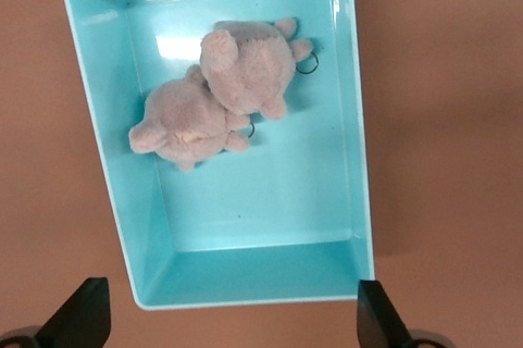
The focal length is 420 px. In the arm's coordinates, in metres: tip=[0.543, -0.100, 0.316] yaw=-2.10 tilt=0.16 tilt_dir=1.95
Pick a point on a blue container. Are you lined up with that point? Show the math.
Blue container: pixel (264, 224)
Spot straight below the gripper: (279, 138)
Offset right in the picture ≈ -0.019 m
Offset up in the picture ≈ -0.105 m
Picture right, in the arm's axes = (cos(yaw), sin(yaw)) = (cos(-2.10), sin(-2.10)) = (-0.505, -0.863)
Picture up, in the arm's axes = (-sin(yaw), cos(yaw)) = (0.863, -0.505)
Move = offset right × picture right + offset up × picture up = -0.019 × (-0.505, -0.863) + (-0.105) × (0.863, -0.505) = (-0.081, 0.069) m
Goal = tip + move = (0.543, -0.100) + (-0.081, 0.069) = (0.462, -0.031) m
Distance to move = √((-0.081)² + 0.069²) = 0.106 m
Lined up (within 0.02 m)? 0.106 ≥ 0.02, so no
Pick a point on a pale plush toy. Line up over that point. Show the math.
Pale plush toy: pixel (185, 126)
Spot straight below the gripper: (279, 138)
Offset right in the picture ≈ -0.086 m
Offset up in the picture ≈ 0.027 m
Picture right, in the arm's axes = (cos(yaw), sin(yaw)) = (cos(-2.10), sin(-2.10)) = (-0.505, -0.863)
Picture up, in the arm's axes = (-sin(yaw), cos(yaw)) = (0.863, -0.505)
Move = offset right × picture right + offset up × picture up = -0.086 × (-0.505, -0.863) + 0.027 × (0.863, -0.505) = (0.067, 0.061) m
Goal = tip + move = (0.543, -0.100) + (0.067, 0.061) = (0.610, -0.039) m
Distance to move = √(0.067² + 0.061²) = 0.091 m
Lined up already (within 0.02 m)? 0.091 ≥ 0.02, so no
